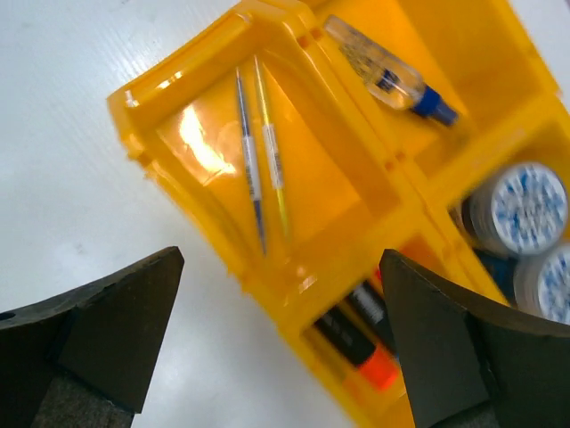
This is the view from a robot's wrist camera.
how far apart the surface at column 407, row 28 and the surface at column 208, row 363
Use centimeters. 31.8 cm
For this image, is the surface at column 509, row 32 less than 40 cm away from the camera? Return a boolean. true
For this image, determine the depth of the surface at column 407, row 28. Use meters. 0.283 m
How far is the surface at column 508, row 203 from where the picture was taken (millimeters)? 234 mm
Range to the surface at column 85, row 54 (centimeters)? 25.0 cm
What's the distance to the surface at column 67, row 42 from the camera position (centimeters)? 24.8 cm
